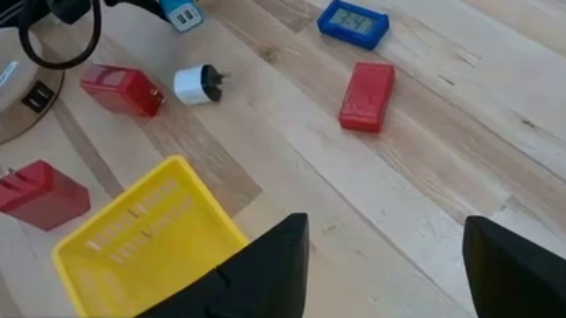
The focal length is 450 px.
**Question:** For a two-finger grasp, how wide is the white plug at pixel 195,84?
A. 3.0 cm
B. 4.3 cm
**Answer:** B.

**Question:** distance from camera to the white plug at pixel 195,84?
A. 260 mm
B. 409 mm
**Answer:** B.

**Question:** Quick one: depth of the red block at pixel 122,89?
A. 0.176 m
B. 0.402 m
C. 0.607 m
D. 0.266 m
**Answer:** B.

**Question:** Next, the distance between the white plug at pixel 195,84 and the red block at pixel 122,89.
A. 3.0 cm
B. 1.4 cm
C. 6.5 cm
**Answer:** C.

